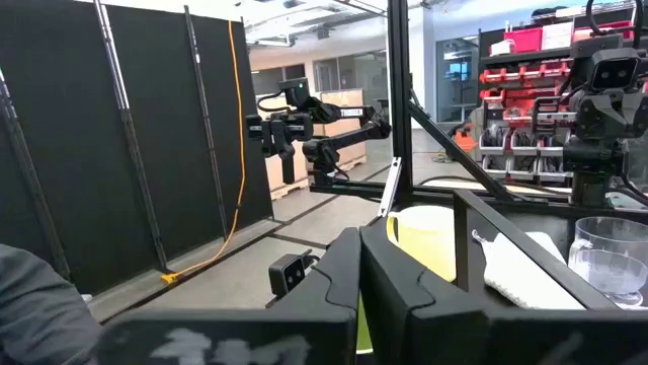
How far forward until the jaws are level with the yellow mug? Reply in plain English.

Along where the gripper points, the separation between its tips and the yellow mug is 29.4 centimeters.

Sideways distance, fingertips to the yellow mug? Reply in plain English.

The left-right offset of the yellow mug with respect to the end effector is 12.4 centimeters right.

